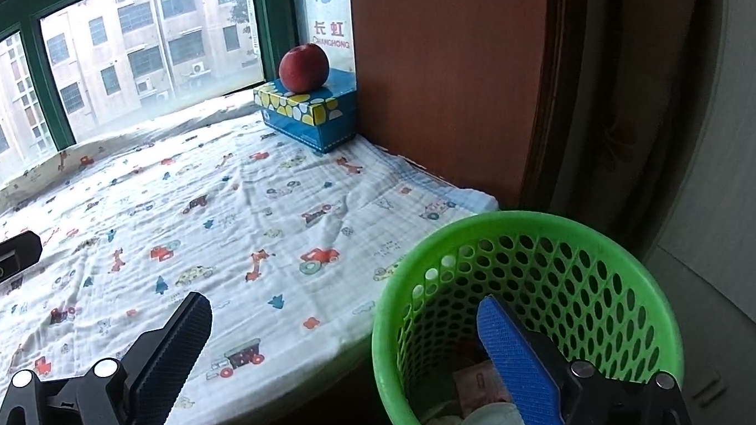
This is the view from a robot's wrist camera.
How wide does the hand have to open to take the red apple? No need to be exact. Answer in a sentence.
A gripper closing on the red apple needs an opening of about 9 cm.
Of the two, the blue tissue box and the green perforated trash basket, which one is farther back? Answer in a sentence.
Checking the blue tissue box against the green perforated trash basket, the farther from the camera turns out to be the blue tissue box.
